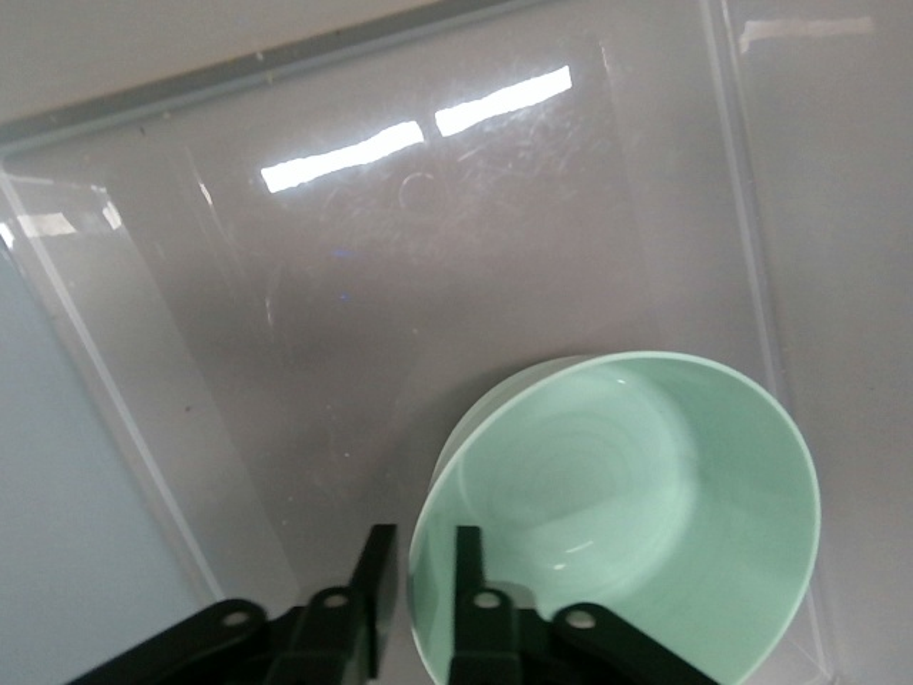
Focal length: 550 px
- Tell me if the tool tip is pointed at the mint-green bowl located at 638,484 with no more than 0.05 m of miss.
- No.
